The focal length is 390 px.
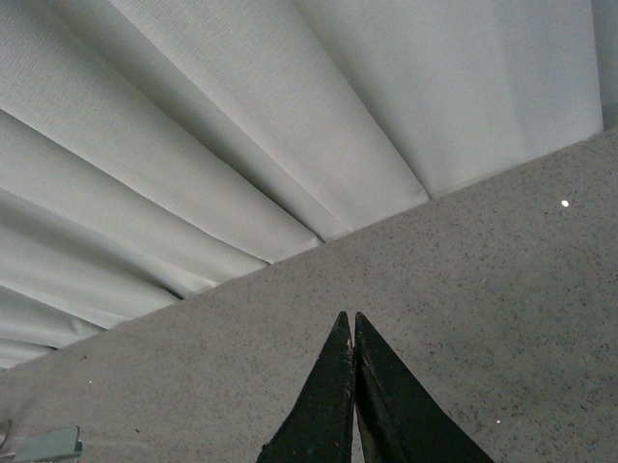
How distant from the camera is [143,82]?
316mm

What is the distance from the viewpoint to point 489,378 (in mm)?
310

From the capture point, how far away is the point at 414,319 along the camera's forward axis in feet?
1.209

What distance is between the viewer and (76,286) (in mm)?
532

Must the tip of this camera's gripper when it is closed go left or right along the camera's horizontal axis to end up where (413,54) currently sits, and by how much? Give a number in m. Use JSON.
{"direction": "right", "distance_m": 0.072}

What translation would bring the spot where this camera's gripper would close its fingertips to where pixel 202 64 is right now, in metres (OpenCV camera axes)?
(-0.079, -0.137, 0.154)

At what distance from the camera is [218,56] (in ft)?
0.827

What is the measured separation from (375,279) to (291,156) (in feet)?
0.543

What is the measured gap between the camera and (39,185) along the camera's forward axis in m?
0.354

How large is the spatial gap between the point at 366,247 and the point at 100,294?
396mm

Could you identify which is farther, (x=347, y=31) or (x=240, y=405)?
(x=240, y=405)

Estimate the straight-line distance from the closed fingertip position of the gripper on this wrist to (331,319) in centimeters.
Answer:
33.0

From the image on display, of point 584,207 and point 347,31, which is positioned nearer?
point 347,31

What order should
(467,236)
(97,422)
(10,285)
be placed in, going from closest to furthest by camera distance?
(467,236) → (10,285) → (97,422)

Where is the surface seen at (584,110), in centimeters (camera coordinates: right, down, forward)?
(23.9, -10.9, 33.0)

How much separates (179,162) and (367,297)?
231 millimetres

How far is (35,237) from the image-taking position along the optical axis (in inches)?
18.08

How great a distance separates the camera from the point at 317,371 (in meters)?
0.075

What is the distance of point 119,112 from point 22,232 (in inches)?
10.13

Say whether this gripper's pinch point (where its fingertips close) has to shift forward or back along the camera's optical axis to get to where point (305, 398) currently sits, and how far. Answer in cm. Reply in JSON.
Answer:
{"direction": "back", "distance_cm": 3.2}

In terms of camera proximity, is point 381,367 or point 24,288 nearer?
point 381,367

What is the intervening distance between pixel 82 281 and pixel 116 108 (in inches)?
12.84

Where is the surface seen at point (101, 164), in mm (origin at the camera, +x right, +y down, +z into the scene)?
(-174, -60, 319)

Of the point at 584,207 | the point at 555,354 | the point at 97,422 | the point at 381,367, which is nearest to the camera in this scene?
the point at 381,367

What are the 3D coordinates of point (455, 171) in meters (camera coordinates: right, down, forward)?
(0.154, -0.069, 0.405)

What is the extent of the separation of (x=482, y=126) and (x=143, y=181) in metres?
0.307

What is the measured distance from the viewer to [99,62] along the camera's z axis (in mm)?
289
